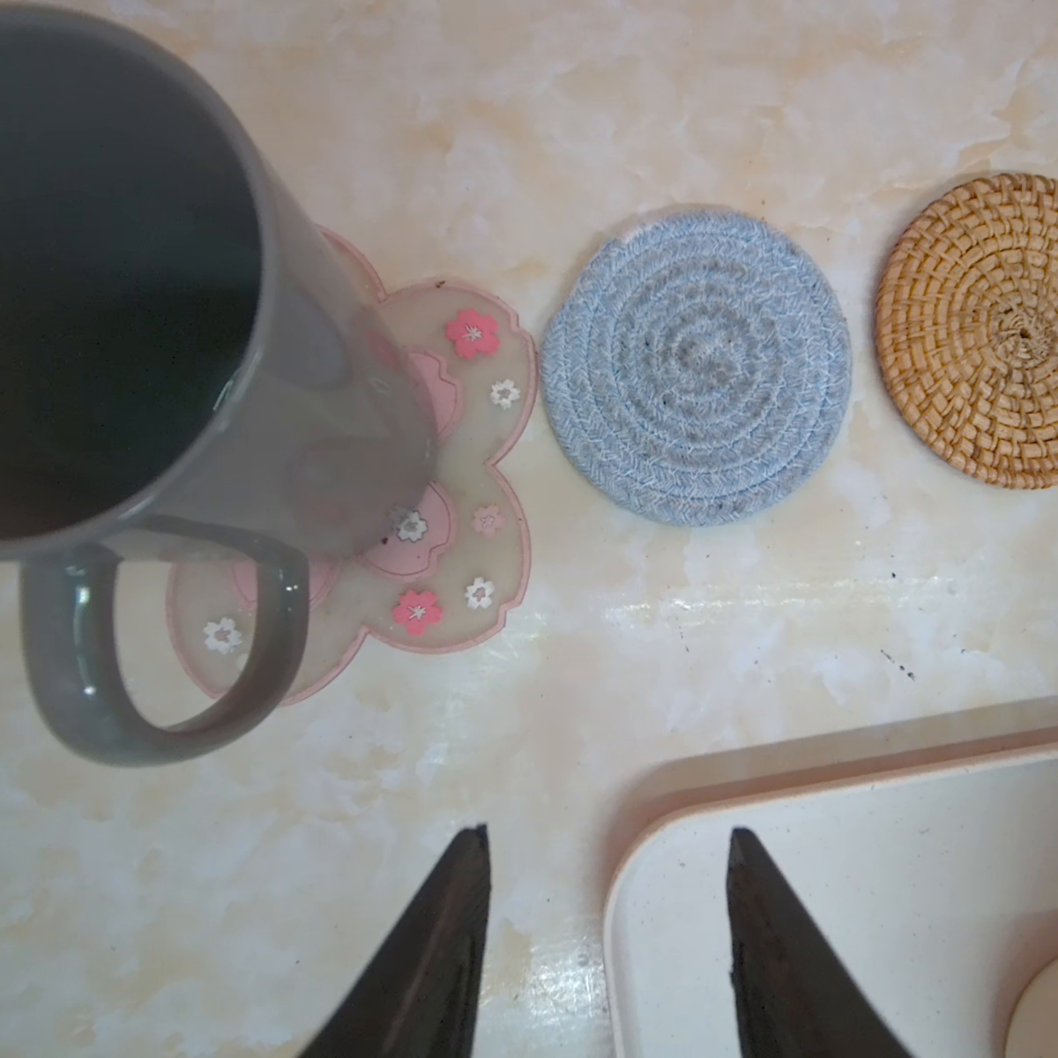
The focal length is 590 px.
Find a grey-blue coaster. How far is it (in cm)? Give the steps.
Pixel: (693, 366)
Opposite edges: (606, 494), (794, 243)
Size in the image = sqrt((794 - 606)^2 + (494 - 243)^2) = 314 px
True size: about 10.8 cm
Depth = focal length * true size / size in the image = 590 * 10.8 / 314 = 20.3 cm
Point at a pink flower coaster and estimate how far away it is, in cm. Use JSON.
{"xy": [467, 458], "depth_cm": 20.5}
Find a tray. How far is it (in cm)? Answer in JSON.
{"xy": [872, 760], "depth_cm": 20.2}
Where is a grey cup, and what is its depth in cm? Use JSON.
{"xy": [18, 275], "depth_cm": 12.3}
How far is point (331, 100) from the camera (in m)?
0.213
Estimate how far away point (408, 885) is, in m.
0.192
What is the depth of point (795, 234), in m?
0.217
